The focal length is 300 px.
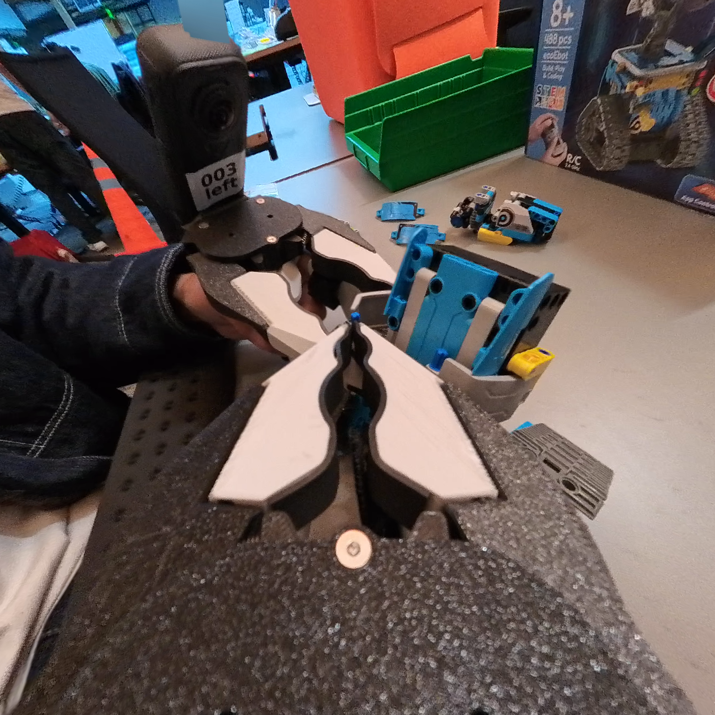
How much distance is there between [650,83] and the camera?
11.49 inches

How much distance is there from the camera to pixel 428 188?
47.3cm

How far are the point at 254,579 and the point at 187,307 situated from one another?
9.69 inches

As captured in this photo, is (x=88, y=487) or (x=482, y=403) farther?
(x=88, y=487)

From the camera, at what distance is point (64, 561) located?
0.25 m

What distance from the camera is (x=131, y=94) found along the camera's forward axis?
3.14 m

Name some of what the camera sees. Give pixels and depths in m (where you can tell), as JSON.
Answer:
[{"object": "small blue-and-grey sub-assembly", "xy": [507, 222], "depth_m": 0.323}, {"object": "green plastic bin", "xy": [437, 116], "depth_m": 0.421}, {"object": "small blue peg", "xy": [355, 317]}]

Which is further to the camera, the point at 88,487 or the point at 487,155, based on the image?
the point at 487,155

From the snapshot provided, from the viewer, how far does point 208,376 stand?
0.28 m

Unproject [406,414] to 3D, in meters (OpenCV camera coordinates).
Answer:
(0.014, 0.016, 0.084)

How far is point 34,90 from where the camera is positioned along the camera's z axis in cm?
72.7

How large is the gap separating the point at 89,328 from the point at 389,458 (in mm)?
333

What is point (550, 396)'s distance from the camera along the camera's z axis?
221 millimetres

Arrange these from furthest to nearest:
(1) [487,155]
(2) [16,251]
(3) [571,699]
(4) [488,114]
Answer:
(2) [16,251] → (1) [487,155] → (4) [488,114] → (3) [571,699]

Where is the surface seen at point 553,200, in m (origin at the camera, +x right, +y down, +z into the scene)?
(0.247, -0.199, 0.379)

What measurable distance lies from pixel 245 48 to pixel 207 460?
141.27 inches

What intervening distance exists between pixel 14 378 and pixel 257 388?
30.4 centimetres

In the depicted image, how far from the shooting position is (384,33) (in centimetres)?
50.2
